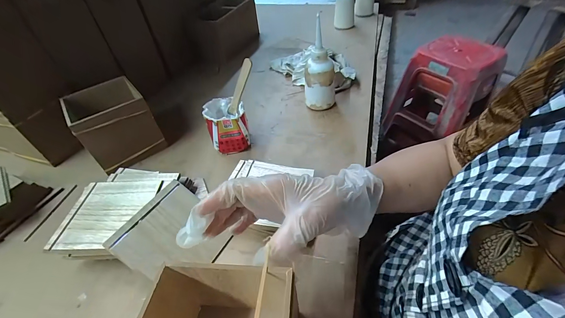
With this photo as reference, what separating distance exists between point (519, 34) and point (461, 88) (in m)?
0.929

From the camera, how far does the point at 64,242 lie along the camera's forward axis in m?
0.311

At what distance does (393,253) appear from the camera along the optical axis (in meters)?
0.371

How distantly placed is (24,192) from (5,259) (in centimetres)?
9.4

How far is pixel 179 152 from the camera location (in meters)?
0.485

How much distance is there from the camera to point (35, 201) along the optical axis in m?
0.398

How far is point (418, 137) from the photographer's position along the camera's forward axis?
1.441 meters

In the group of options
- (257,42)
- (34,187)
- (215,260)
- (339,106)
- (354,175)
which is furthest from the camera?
(257,42)

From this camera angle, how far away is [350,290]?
0.961 feet

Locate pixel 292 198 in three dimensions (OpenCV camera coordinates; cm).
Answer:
(0.9, 3.5, 23.5)

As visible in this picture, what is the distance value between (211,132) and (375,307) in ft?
1.150

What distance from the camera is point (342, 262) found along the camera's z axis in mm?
314

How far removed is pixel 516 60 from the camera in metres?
1.504

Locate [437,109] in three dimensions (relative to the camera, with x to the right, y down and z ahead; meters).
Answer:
(0.928, -0.296, 1.561)

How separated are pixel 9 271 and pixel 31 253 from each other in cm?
2.7

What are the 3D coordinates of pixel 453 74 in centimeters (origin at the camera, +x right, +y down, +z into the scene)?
(68.5, -33.9, 104.7)

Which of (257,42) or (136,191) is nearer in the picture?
(136,191)

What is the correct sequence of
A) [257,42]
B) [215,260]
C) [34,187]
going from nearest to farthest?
[215,260] → [34,187] → [257,42]

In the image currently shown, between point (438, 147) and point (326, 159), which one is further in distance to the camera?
point (326, 159)

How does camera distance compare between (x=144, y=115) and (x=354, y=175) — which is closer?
(x=354, y=175)

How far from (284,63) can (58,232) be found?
0.550m

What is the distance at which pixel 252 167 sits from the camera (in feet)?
1.339

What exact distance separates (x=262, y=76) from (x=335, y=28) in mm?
396
